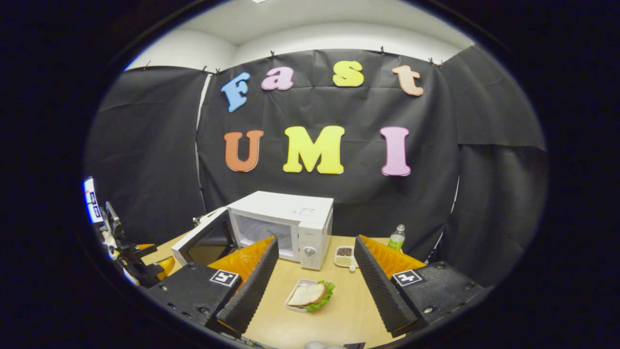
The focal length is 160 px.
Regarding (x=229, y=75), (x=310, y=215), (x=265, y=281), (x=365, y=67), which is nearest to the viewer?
(x=265, y=281)

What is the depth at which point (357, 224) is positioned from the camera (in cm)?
82.7

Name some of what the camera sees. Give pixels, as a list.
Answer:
- sandwich dish [309,295]

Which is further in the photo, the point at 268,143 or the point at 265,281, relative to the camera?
the point at 268,143

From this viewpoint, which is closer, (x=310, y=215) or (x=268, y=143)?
(x=310, y=215)

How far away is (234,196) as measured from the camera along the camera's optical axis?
1.00m

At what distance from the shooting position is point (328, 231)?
2.004 ft

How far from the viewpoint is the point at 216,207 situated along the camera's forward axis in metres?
1.07

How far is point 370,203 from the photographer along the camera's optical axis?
79.7 centimetres

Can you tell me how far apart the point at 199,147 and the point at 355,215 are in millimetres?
1286

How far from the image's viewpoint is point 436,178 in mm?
675

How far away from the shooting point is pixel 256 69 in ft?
2.78

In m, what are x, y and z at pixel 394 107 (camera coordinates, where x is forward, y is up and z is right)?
(0.710, 0.428, 0.469)

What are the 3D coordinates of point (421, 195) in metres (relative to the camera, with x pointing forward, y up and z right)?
(0.714, -0.129, 0.631)

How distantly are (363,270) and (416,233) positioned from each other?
0.94 metres

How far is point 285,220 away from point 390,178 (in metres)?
0.59

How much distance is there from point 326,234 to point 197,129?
130.8cm

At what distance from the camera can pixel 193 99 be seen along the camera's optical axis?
31.04 inches
